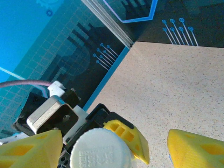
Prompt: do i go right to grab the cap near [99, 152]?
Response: No

